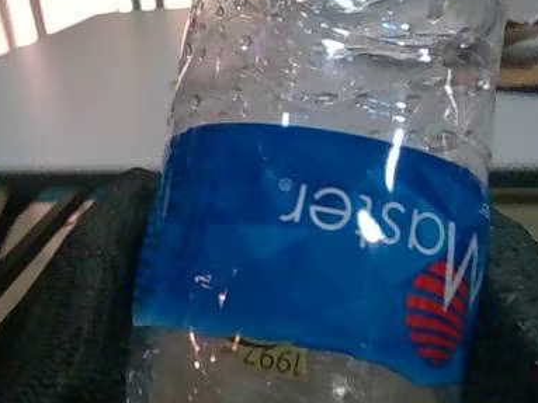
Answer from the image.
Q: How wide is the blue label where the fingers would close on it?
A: To grasp the blue label, the gripper must open about 1 inch.
